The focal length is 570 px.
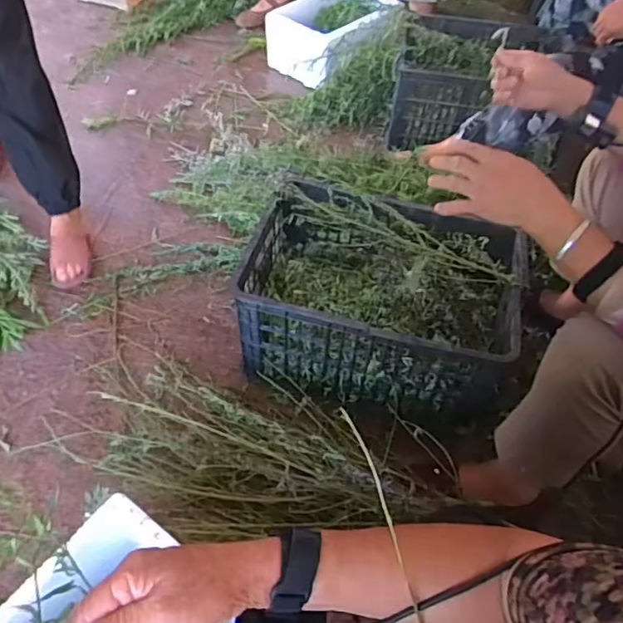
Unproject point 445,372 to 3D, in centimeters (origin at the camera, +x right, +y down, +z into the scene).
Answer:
(23.9, 10.9, 100.9)

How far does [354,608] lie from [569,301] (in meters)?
0.935

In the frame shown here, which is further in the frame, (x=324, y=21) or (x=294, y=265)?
(x=324, y=21)

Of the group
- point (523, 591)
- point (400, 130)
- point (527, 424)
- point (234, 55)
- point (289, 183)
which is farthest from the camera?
point (234, 55)

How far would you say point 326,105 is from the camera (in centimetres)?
179.3

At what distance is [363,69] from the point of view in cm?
173.3

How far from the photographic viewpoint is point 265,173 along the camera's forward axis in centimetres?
155.4

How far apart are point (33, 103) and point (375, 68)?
39.03 inches

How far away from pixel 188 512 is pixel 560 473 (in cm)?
61.1

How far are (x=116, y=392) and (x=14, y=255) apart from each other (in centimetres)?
43.4

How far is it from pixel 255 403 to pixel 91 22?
1816 millimetres

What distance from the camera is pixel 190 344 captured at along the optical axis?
1.234m

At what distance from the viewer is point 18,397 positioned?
113.1 centimetres

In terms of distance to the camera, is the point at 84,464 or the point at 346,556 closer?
the point at 346,556

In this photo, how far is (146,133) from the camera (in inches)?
67.10

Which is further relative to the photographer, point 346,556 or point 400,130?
point 400,130

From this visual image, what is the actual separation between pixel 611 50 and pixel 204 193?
0.989m

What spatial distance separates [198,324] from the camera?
126.8cm

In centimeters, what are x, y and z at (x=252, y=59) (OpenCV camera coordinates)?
(-21.1, -90.9, 204.3)

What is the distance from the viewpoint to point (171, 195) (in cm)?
149.9

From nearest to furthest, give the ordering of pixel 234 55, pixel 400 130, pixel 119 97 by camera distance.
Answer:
pixel 400 130 < pixel 119 97 < pixel 234 55

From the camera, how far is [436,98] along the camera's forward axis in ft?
5.047

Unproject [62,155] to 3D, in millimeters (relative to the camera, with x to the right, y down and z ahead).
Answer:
(-545, -341, 1241)
